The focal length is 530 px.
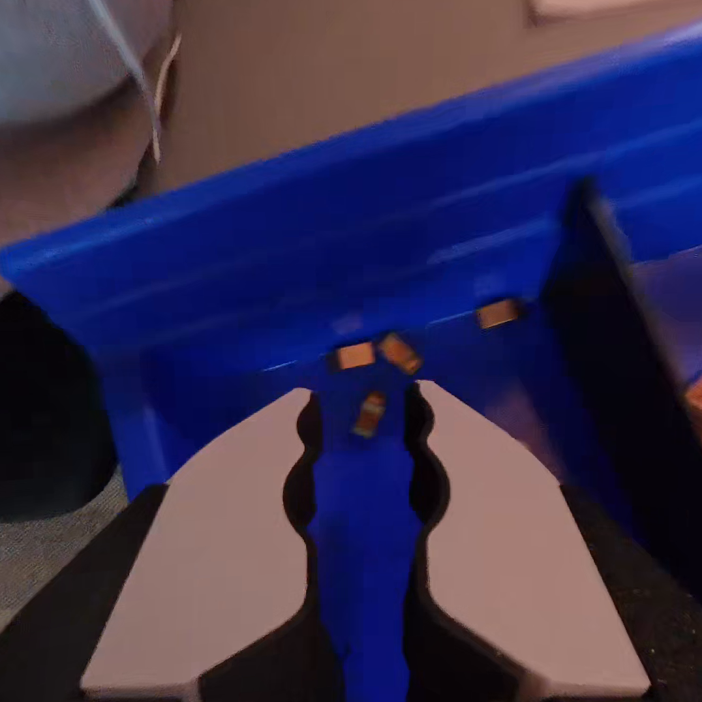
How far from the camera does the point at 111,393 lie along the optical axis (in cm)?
16.5

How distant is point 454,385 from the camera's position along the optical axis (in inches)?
7.82

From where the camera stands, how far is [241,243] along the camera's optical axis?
13.2 cm

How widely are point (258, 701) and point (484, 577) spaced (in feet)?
0.115

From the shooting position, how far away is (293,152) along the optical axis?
0.116 metres

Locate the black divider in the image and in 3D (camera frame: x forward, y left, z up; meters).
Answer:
(646, 418), at (0.140, -0.081, -0.019)

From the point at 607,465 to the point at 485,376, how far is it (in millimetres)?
55

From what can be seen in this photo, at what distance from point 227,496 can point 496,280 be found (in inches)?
5.08

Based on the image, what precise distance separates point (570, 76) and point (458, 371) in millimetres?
108

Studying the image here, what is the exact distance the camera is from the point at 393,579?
0.606 feet

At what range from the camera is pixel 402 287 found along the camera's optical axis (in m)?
0.173

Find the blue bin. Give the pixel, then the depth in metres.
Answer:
(423, 248), 0.155 metres

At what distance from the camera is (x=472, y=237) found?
0.154 m

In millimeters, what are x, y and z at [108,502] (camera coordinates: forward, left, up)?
(934, 437, -278)

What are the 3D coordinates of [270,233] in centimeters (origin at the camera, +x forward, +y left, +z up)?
(13.2, 1.9, 2.7)

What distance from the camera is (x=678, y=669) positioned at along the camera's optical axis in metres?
0.057
